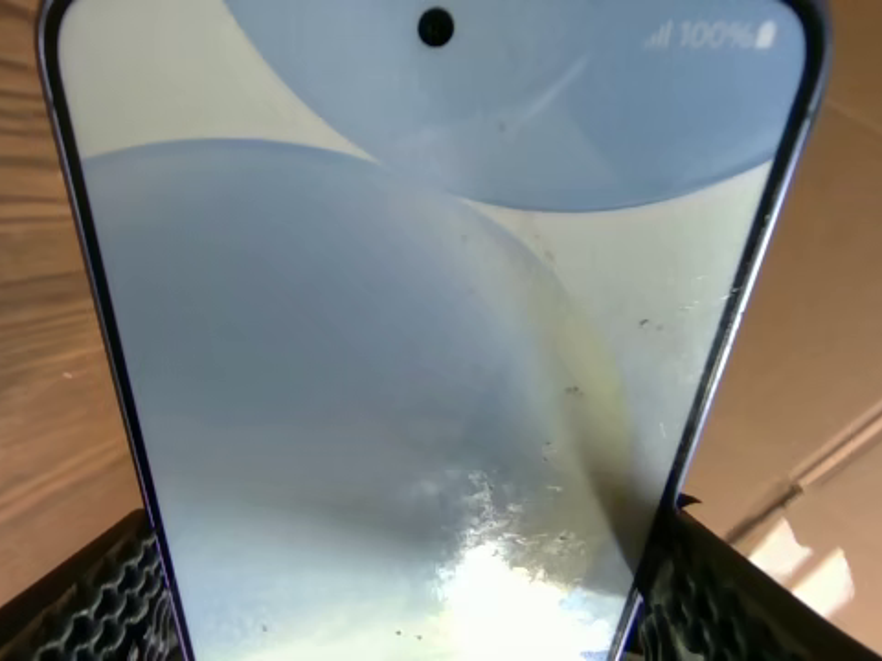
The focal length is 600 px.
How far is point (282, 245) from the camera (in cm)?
7.0
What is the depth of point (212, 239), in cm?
6.9
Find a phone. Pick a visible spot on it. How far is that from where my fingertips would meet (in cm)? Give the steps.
Where the fingertips would meet: pixel (376, 542), depth ~ 9.5 cm
Phone: pixel (427, 199), depth ~ 6.7 cm
Forward = object depth - fingertip depth = 6.7 - 9.5 = -2.8 cm
Right of the fingertips ~ 0.6 cm
Down from the fingertips ~ -4.9 cm
Straight-line distance = sqrt(forward**2 + right**2 + down**2) = sqrt((-2.8)**2 + 0.6**2 + (-4.9)**2) = 5.7 cm
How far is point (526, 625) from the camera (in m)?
0.099
